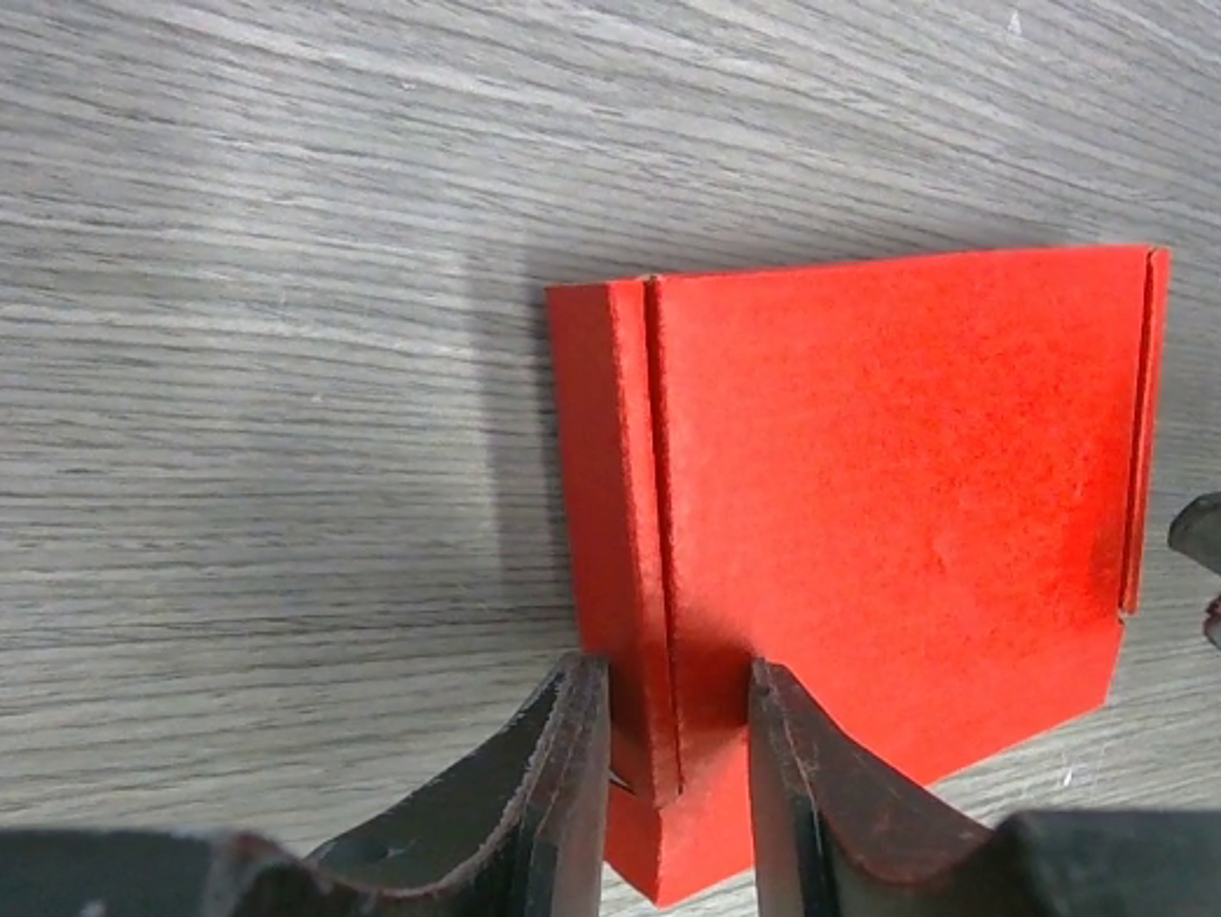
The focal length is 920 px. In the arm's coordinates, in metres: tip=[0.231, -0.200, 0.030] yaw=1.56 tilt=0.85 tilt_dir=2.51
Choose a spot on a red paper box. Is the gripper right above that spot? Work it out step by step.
Red paper box: pixel (859, 473)
Going straight down, the gripper lands at: (676, 678)
Gap right in the picture ≈ 0.030 m
Gap up in the picture ≈ 0.032 m
Picture right, in the arm's axes = (cos(yaw), sin(yaw)) = (cos(1.56), sin(1.56)) = (0.011, 1.000)
Picture up, in the arm's axes = (-sin(yaw), cos(yaw)) = (-1.000, 0.011)
Move = gap right × picture right + gap up × picture up = 0.030 × (0.011, 1.000) + 0.032 × (-1.000, 0.011) = (-0.032, 0.030) m
Goal = tip + move = (0.231, -0.200) + (-0.032, 0.030) = (0.199, -0.170) m
Length of the move = √((-0.032)² + 0.030²) = 0.044 m
Lined up (within 0.02 m)? 0.044 ≥ 0.02, so no
